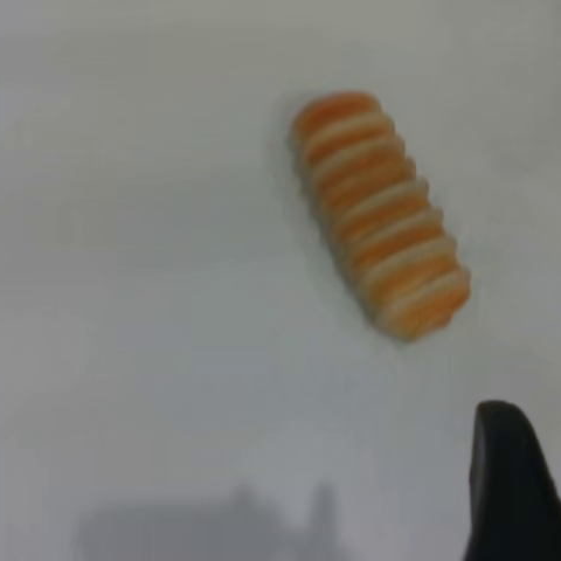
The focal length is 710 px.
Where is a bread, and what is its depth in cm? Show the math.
Location: (394, 246)
Edge pixels: (324, 98), (435, 329)
Span in pixels = √((435 − 324)² + (329 − 98)²) = 256 px
True span ≈ 12.9 cm
Depth = focal length × true span ÷ span in pixels = 710 × 12.9 ÷ 256 = 35.8 cm
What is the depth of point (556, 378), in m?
0.379
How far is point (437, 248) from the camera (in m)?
0.351
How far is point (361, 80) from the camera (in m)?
0.420
